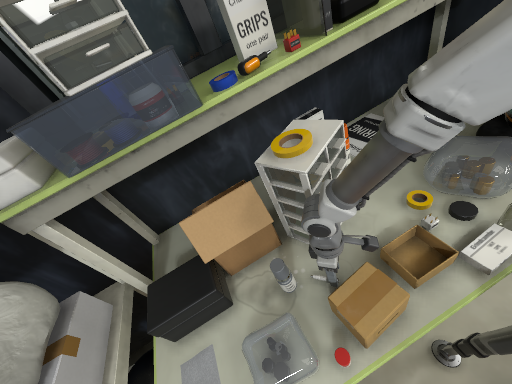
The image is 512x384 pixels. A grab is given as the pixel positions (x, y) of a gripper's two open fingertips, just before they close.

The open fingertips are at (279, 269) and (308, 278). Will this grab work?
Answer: No

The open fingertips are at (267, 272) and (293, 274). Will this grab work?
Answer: Yes

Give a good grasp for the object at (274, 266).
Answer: [[271, 278], [290, 265]]

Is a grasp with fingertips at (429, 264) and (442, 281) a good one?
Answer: Yes

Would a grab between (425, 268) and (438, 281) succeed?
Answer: Yes

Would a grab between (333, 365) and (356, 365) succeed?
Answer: Yes

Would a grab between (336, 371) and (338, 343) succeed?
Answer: Yes

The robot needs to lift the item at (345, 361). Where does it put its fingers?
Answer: [[332, 363], [354, 354]]

